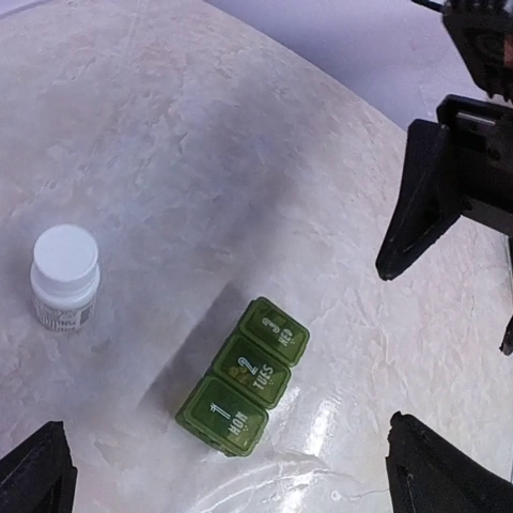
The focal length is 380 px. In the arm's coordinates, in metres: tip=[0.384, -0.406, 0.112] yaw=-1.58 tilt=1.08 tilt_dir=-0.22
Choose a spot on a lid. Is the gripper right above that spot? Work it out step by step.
Lid: pixel (243, 363)
Where the gripper would land: (155, 459)
Gap right in the picture: about 0.040 m
Gap up in the picture: about 0.050 m
Picture right, in the arm's axes = (cos(yaw), sin(yaw)) = (cos(-1.58), sin(-1.58)) = (-0.009, -1.000)
Picture up, in the arm's axes = (-sin(yaw), cos(yaw)) = (1.000, -0.009)
Move = gap right * picture right + gap up * picture up = 0.040 * (-0.009, -1.000) + 0.050 * (1.000, -0.009) = (0.050, -0.040) m
New position = tip + move = (0.384, -0.406) + (0.050, -0.040) = (0.434, -0.446) m
Distance to move = sqrt(0.050^2 + (-0.040)^2) = 0.064 m
Lined up (within 0.02 m)? 0.064 >= 0.02, so no
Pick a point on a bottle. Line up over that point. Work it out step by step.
Bottle: pixel (65, 269)
Where the gripper would land: (155, 459)
Gap right in the picture: about -0.055 m
Gap up in the picture: about 0.068 m
Picture right, in the arm's axes = (cos(yaw), sin(yaw)) = (cos(-1.58), sin(-1.58)) = (-0.009, -1.000)
Picture up, in the arm's axes = (-sin(yaw), cos(yaw)) = (1.000, -0.009)
Move = gap right * picture right + gap up * picture up = -0.055 * (-0.009, -1.000) + 0.068 * (1.000, -0.009) = (0.068, 0.054) m
New position = tip + move = (0.384, -0.406) + (0.068, 0.054) = (0.452, -0.352) m
Distance to move = sqrt(0.068^2 + 0.054^2) = 0.087 m
Lined up already (within 0.02 m)? 0.087 >= 0.02, so no
